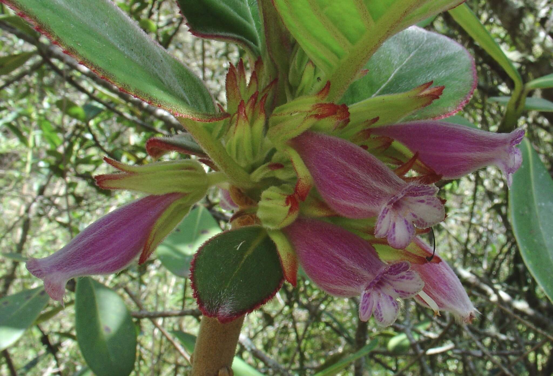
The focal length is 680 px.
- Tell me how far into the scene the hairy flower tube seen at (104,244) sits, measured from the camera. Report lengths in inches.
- 5.5 inches
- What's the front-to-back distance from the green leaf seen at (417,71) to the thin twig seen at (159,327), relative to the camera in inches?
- 3.2 inches
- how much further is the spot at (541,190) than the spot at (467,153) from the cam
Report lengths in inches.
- 2.1 inches
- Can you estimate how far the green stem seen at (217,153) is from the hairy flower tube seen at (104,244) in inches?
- 1.2 inches
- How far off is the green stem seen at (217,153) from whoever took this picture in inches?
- 5.2 inches
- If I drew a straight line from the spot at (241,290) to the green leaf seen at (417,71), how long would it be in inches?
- 2.9 inches
